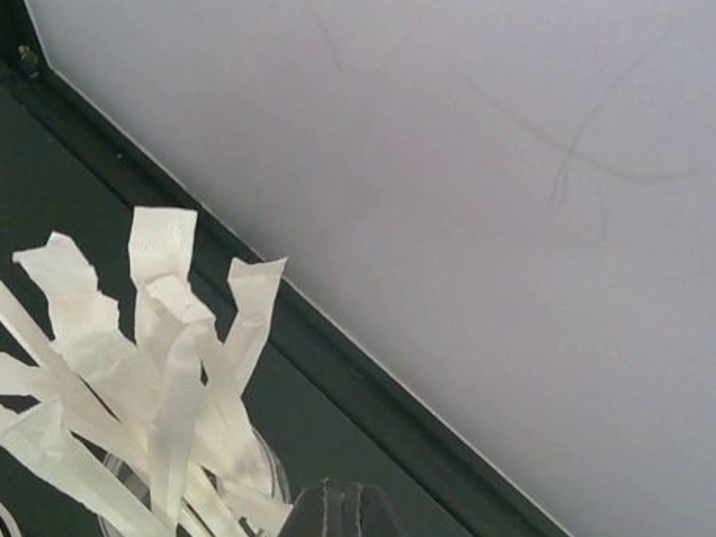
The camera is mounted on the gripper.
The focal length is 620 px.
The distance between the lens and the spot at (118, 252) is 38.8 centimeters.
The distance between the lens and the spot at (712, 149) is 17.8 centimeters.
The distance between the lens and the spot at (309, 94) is 29.0 centimeters.
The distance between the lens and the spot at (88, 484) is 15.2 centimeters.
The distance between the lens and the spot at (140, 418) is 15.3 centimeters.
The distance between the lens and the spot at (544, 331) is 27.3 centimeters.
